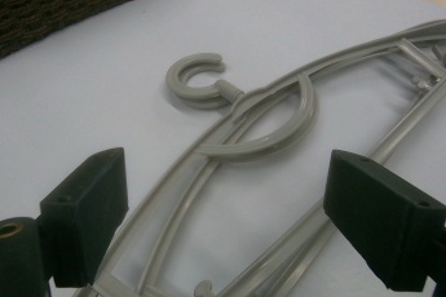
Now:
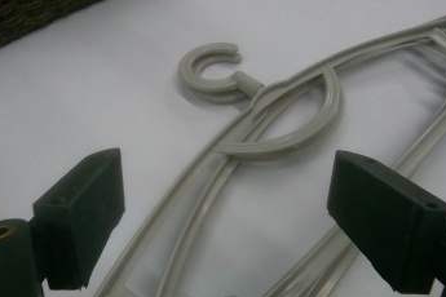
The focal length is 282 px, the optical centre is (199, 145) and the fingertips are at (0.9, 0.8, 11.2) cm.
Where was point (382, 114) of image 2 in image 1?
[353, 116]
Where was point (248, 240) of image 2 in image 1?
[226, 233]
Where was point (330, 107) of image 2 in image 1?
[304, 111]
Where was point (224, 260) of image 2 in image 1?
[203, 251]
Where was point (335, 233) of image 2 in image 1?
[303, 222]
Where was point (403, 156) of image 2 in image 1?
[370, 153]
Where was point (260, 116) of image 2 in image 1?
[240, 120]
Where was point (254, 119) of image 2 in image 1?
[234, 123]
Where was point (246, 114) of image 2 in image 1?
[226, 118]
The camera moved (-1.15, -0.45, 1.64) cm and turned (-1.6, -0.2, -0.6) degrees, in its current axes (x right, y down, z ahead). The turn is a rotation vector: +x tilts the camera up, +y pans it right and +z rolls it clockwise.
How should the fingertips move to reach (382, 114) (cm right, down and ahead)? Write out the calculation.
Match in image 1: (353, 116)
Lens distortion: small
Corrected for the turn = (353, 116) rotated by (1.6, 0.2, 0.6) degrees = (355, 110)
Disparity in x = 355 - 382 = -27 px
Pixels from centre = 355 - 199 = 156 px
Depth = (focal length * move right - pixels from centre * move ahead) / disparity = (282 * (-1.15) - 156 * 1.64) / (-27) = (-324.3 - 255.84) / (-27) = -580.14 / (-27) = 21.5 cm
Right of the camera ~ 14.1 cm
Down from the camera ~ -2.4 cm
Offset = (right, down, depth) - fingertips = (14.1, -2.4, 21.5) - (0.9, 0.8, 11.2) = (13.2, -3.2, 10.3) cm
Between the fingers? no
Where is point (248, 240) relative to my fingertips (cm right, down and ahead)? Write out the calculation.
Match in image 1: (226, 233)
Lens distortion: small
Corrected for the turn = (226, 233) rotated by (1.6, 0.2, 0.6) degrees = (226, 225)
Disparity in x = 226 - 248 = -22 px
Pixels from centre = 226 - 199 = 27 px
Depth = (focal length * move right - pixels from centre * move ahead) / disparity = (282 * (-1.15) - 27 * 1.64) / (-22) = (-324.3 - 44.28) / (-22) = -368.58 / (-22) = 16.8 cm
Right of the camera = (x - centre x) * depth / focal length = (248 - 199) * 16.8 / 282 = 2.9 cm
Down from the camera = (y - centre y) * depth / focal length = (240 - 145) * 16.8 / 282 = 5.7 cm
Offset = (right, down, depth) - fingertips = (2.9, 5.7, 16.8) - (0.9, 0.8, 11.2) = (2.0, 4.9, 5.6) cm
Between the fingers? no
